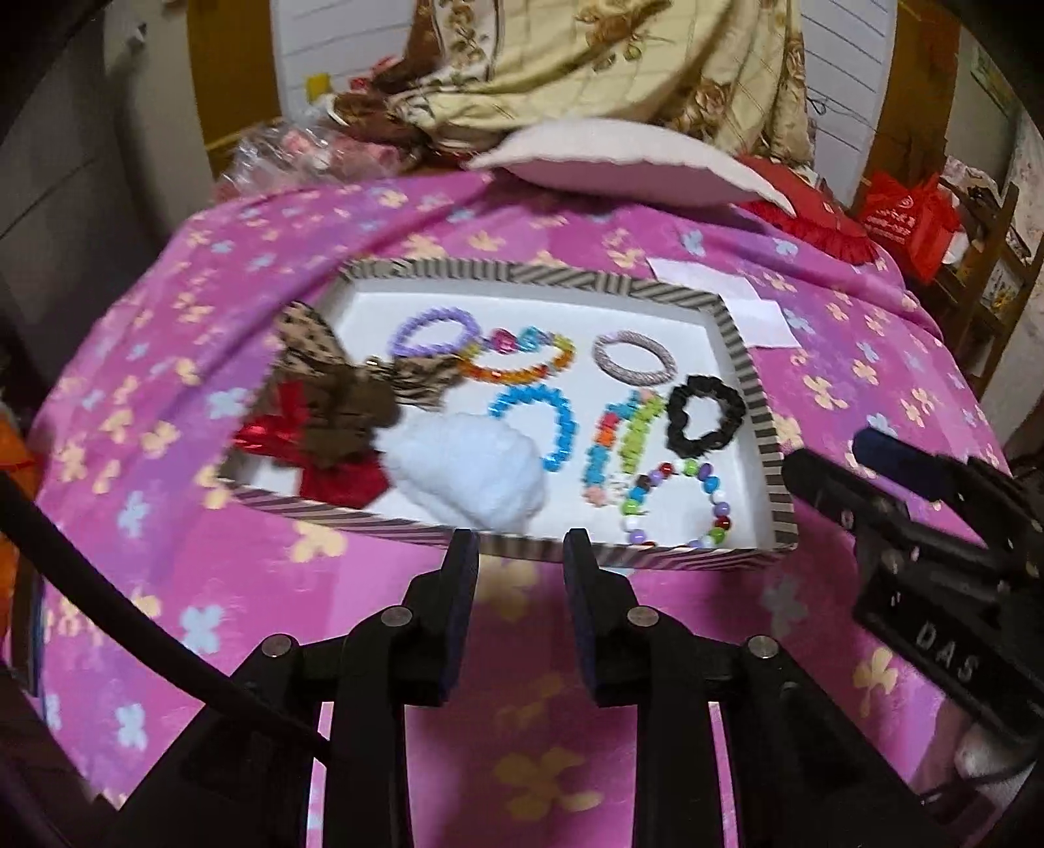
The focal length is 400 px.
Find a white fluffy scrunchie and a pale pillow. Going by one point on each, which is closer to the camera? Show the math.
White fluffy scrunchie: pixel (469, 469), depth ~ 18.9 cm
Pale pillow: pixel (607, 157), depth ~ 37.1 cm
Depths: 18.9 < 37.1
Closer: white fluffy scrunchie
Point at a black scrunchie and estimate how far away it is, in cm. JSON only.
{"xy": [697, 387], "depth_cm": 27.1}
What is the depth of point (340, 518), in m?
0.190
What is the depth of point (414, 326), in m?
0.306
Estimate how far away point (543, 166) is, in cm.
38.6
